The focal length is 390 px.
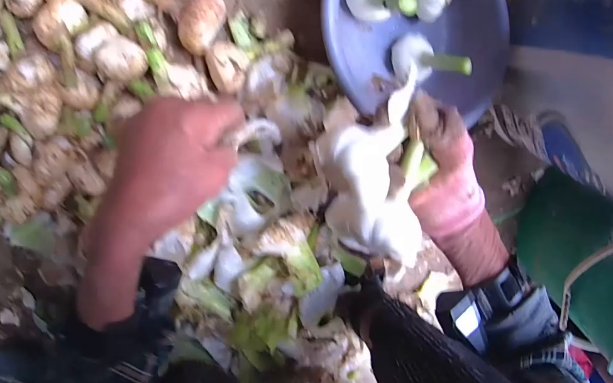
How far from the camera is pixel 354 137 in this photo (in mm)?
238

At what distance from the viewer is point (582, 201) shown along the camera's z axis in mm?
513

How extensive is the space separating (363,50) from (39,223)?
412mm

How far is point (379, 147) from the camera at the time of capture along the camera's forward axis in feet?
0.835

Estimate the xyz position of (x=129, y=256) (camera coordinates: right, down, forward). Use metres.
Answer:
(-0.100, 0.038, 0.203)

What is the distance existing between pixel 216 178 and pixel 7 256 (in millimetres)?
362

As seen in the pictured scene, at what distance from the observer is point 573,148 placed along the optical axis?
358mm

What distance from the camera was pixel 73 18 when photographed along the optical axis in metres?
0.281

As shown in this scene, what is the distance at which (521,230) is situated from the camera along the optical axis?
0.621 metres

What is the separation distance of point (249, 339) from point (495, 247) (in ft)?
0.811

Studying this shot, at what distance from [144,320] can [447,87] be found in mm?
421

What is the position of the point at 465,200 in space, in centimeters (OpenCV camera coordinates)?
(13.2, 0.8, 30.0)

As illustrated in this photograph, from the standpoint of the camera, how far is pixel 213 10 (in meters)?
0.308

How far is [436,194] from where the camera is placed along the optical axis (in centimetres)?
29.9

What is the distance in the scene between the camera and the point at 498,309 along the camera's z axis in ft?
1.000

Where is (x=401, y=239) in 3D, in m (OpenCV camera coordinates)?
(0.128, 0.063, 0.503)
